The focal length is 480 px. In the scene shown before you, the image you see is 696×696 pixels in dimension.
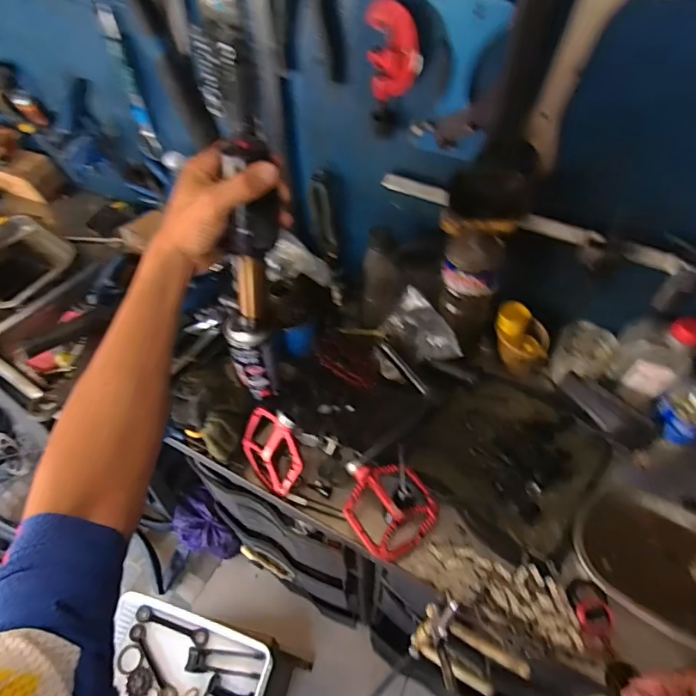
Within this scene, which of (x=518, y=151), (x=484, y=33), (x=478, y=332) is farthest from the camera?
(x=478, y=332)

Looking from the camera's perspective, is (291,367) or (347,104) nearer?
(347,104)

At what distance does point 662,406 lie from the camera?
0.673m

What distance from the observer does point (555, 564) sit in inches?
24.03

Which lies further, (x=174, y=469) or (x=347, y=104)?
(x=174, y=469)

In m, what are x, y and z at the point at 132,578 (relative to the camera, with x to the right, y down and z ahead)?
(-0.665, 0.710, 1.431)

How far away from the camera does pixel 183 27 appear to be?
2.172ft

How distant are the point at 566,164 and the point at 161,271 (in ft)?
1.548

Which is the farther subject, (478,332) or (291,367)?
(291,367)

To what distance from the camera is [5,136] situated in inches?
40.32

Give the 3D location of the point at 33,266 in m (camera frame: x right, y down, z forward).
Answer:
(-0.719, -0.183, 1.047)

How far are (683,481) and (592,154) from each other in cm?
45.8

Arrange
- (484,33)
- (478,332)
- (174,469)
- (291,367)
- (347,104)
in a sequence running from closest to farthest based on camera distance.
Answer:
(484,33)
(347,104)
(478,332)
(291,367)
(174,469)

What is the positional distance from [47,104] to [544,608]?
4.075 feet

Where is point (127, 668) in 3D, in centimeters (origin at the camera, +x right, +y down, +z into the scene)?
(-44.0, 63.7, 92.4)

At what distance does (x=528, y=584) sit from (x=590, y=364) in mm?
312

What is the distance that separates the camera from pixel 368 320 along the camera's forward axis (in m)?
0.802

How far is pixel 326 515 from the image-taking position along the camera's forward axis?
26.24 inches

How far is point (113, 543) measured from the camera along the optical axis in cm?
34.1

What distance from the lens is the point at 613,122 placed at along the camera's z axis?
1.736 ft

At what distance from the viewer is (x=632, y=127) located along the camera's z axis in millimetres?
521

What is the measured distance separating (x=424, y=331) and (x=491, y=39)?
15.26 inches

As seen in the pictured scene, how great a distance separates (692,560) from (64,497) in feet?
2.292
